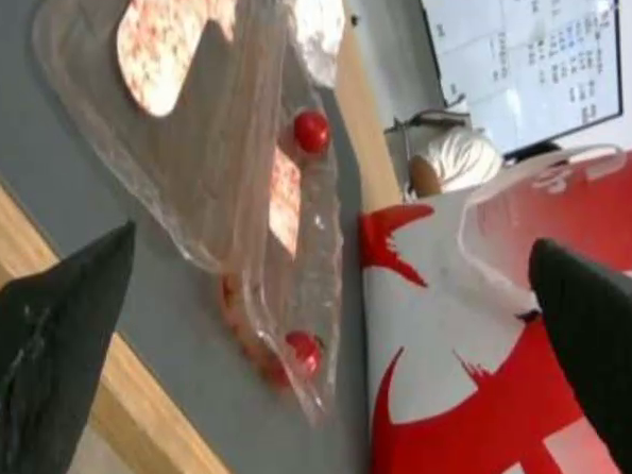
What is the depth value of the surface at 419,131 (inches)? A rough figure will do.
Roughly 93 inches from the viewpoint.

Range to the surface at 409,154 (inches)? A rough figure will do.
90 inches from the camera.

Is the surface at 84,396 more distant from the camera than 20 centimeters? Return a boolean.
False

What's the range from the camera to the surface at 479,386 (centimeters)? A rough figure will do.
The depth is 40 centimeters.

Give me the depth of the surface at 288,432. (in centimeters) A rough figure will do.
About 29 centimeters from the camera.

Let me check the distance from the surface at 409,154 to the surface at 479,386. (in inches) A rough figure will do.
Around 76 inches.

